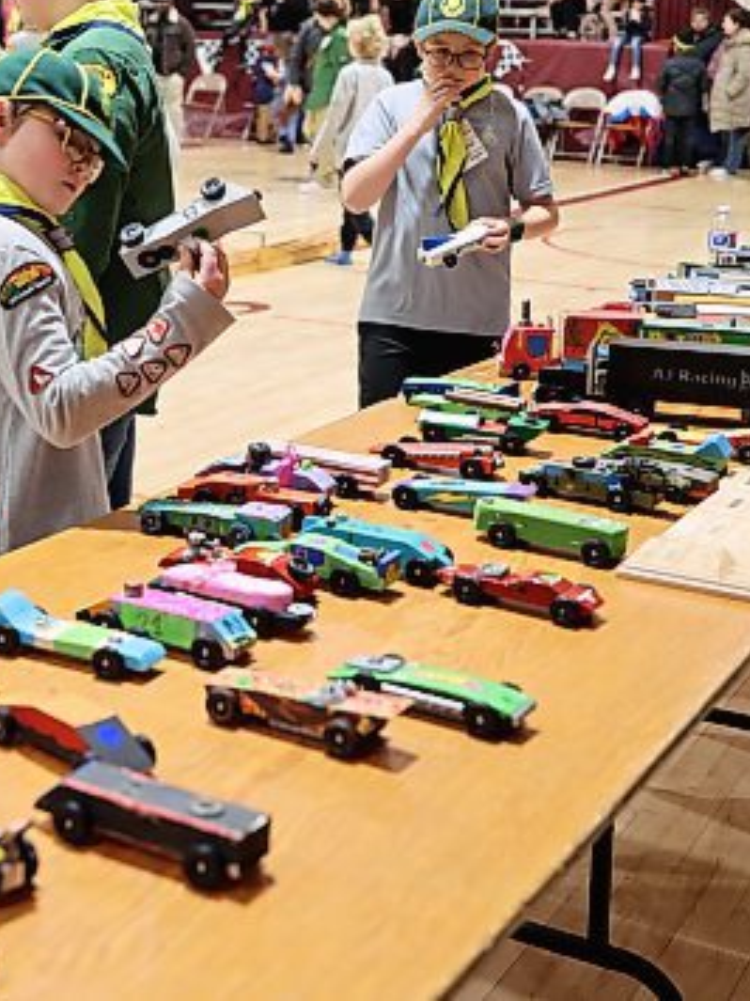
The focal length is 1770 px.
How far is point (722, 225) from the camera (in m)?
4.55
